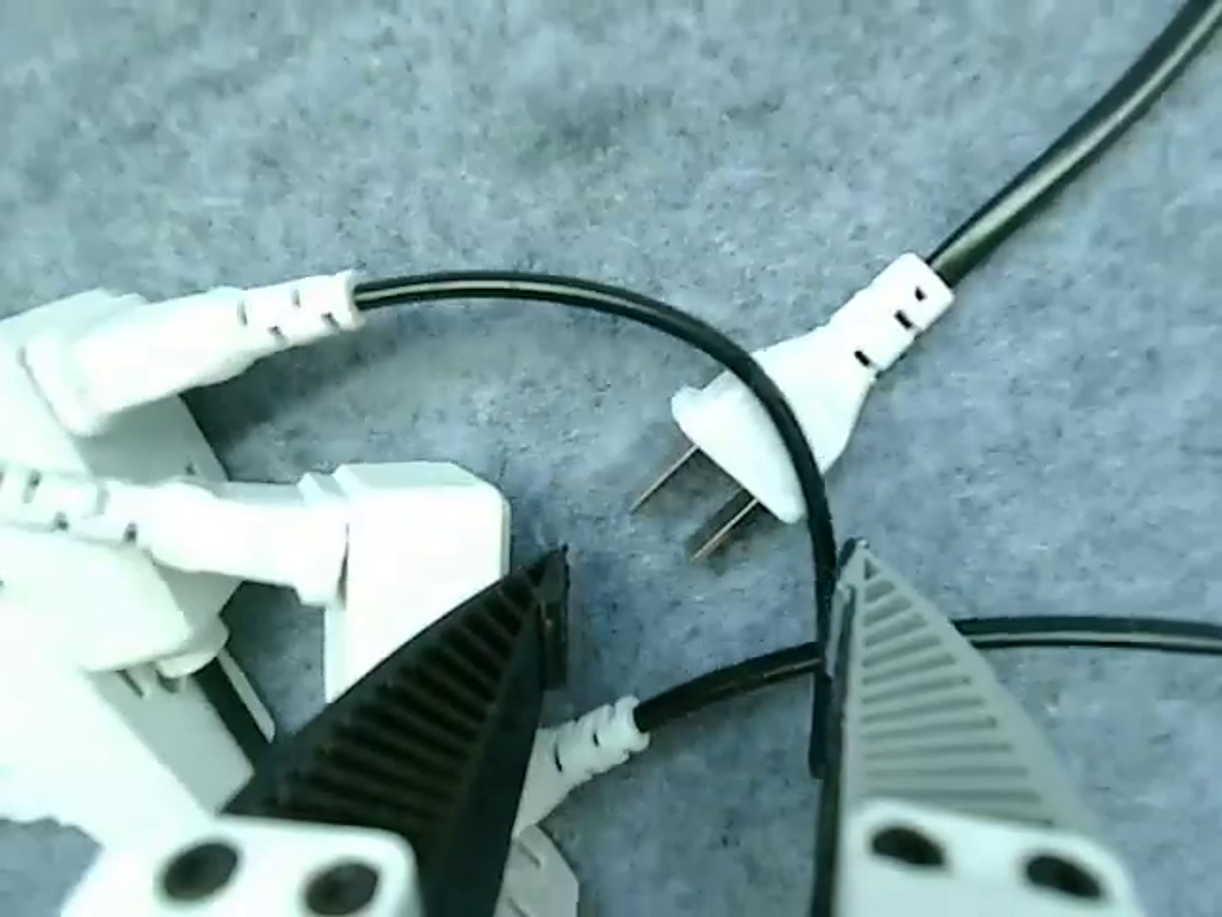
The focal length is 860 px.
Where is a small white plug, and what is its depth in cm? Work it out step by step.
Pixel: (121, 358)
Edge pixels: (40, 391), (326, 275)
Size in pixels = sqrt((326 - 40)^2 + (391 - 275)^2) = 309 px
Actual size ≈ 3.7 cm
Distance from the camera = focal length * actual size / size in pixels = 860 * 3.7 / 309 = 10.3 cm
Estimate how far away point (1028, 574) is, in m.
0.140
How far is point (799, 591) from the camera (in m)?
0.143
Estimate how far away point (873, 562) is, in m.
0.120
